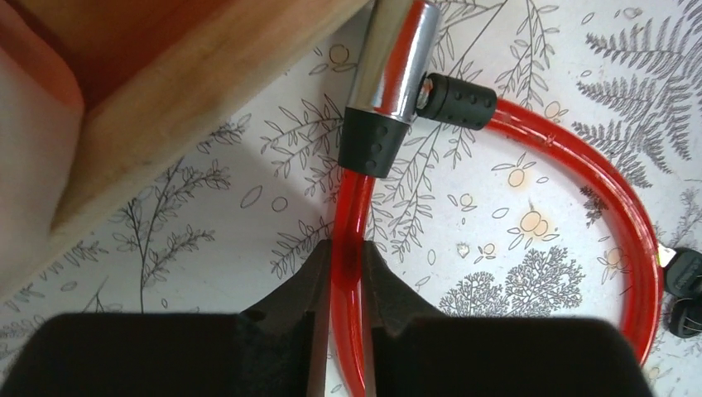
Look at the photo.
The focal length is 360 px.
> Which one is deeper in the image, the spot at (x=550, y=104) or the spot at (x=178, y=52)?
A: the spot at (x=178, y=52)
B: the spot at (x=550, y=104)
B: the spot at (x=550, y=104)
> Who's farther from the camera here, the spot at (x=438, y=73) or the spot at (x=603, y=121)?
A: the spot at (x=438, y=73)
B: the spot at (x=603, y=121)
B: the spot at (x=603, y=121)
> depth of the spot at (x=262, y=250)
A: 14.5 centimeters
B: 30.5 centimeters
A: 14.5 centimeters
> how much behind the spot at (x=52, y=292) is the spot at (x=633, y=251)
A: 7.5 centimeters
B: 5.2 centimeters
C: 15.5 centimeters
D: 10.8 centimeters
B: 5.2 centimeters
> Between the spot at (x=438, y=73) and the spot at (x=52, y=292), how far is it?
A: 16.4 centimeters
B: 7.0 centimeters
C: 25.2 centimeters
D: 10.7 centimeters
A: 16.4 centimeters
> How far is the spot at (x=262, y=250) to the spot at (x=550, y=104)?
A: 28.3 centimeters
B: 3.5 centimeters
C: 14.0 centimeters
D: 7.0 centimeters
C: 14.0 centimeters
